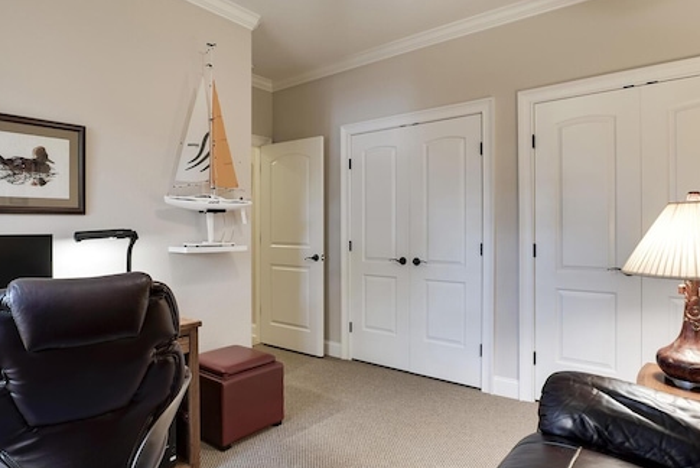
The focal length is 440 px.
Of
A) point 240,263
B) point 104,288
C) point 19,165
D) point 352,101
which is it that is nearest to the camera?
point 104,288

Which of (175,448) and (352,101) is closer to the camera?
(175,448)

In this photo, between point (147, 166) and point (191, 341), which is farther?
point (147, 166)

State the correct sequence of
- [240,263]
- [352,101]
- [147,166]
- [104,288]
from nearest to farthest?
1. [104,288]
2. [147,166]
3. [240,263]
4. [352,101]

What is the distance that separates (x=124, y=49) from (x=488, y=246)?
2701mm

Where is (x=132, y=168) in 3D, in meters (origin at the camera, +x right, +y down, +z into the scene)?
(-1.26, -0.38, 2.46)

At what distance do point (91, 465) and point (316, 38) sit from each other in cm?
323

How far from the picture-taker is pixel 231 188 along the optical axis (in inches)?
114

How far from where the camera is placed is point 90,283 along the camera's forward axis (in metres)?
1.16

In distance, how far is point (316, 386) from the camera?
11.2 feet

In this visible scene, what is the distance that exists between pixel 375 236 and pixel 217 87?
1791mm

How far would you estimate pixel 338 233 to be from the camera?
160 inches

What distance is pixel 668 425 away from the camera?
1433mm

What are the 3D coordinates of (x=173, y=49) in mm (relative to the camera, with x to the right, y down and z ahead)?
(-1103, -1152, 2652)

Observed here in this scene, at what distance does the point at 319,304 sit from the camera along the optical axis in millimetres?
4115

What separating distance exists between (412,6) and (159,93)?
1.80 meters

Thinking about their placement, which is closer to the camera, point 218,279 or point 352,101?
point 218,279

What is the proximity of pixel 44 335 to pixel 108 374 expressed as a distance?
21 centimetres

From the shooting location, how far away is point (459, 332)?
3.43 meters

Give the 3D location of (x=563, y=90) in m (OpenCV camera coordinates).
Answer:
(1.42, -0.96, 2.94)

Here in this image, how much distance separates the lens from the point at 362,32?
3.40 m

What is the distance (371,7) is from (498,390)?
2889 millimetres

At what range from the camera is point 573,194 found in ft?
9.64
